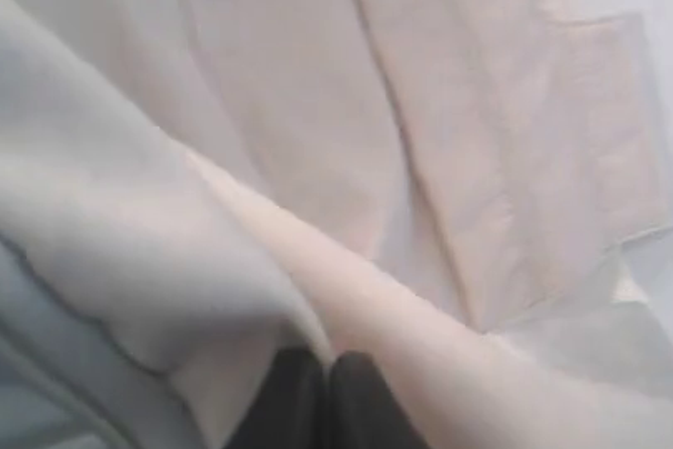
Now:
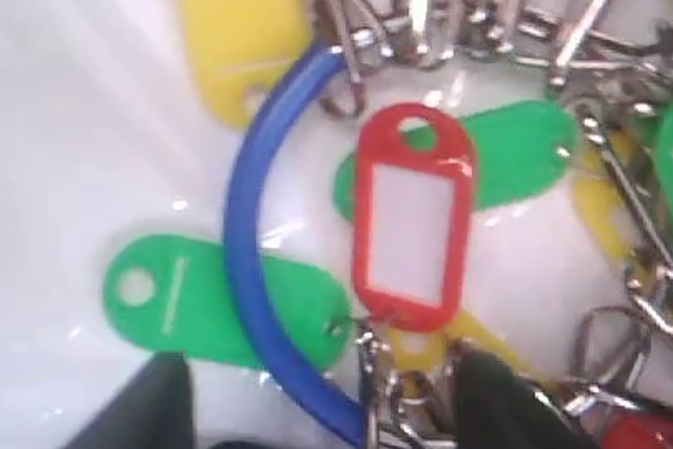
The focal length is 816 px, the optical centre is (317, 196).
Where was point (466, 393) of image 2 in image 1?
on the gripper
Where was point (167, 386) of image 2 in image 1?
on the gripper
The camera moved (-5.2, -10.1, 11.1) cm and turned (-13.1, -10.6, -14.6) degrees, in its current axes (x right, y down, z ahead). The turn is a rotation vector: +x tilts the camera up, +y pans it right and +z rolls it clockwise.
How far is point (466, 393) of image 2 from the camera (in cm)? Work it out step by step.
In image 1: it moves with the camera, so can't triangulate
Depth ≈ 11.1 cm
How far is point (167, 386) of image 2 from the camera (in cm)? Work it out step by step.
In image 1: it moves with the camera, so can't triangulate
Depth ≈ 10.5 cm
